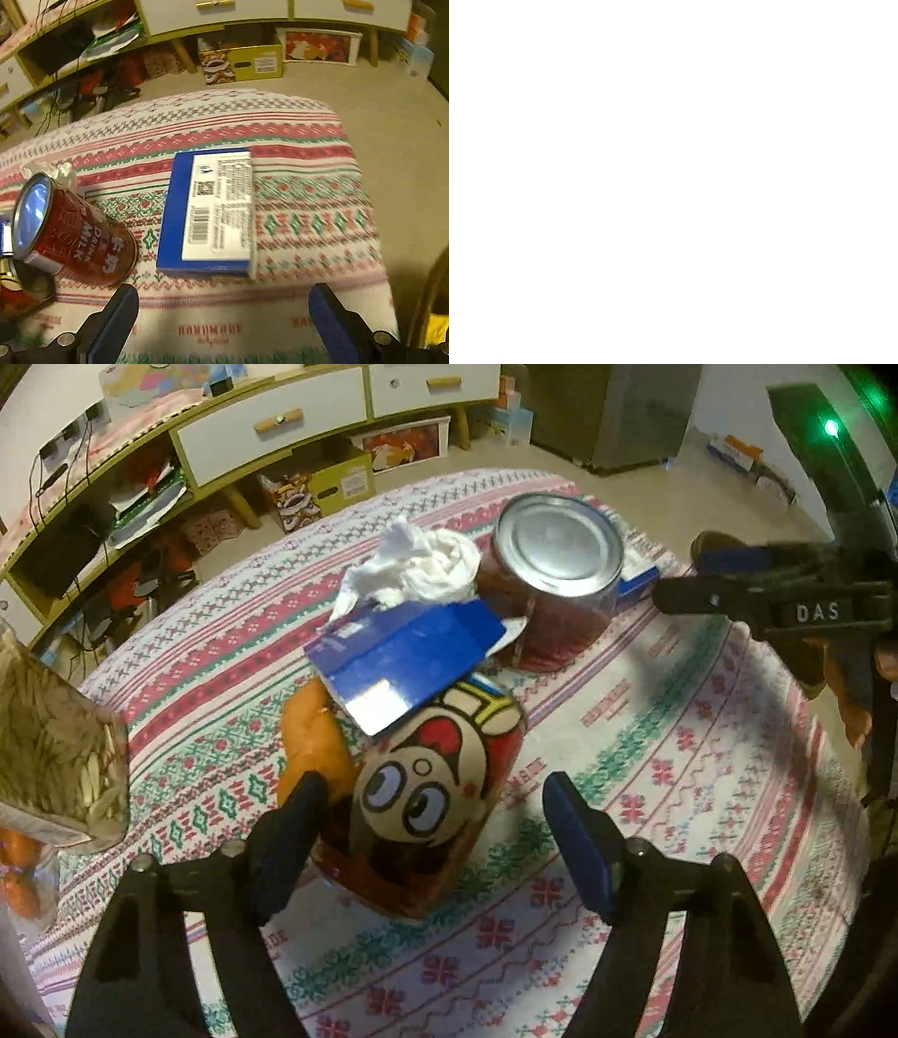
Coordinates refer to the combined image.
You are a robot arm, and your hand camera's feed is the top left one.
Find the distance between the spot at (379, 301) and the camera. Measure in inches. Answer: 5.2 in
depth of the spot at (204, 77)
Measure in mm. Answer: 894 mm
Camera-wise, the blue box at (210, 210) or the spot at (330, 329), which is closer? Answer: the spot at (330, 329)
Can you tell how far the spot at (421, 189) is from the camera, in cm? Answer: 51.1 cm
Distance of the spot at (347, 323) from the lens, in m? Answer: 0.071 m
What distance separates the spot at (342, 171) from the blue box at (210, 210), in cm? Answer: 11.8 cm
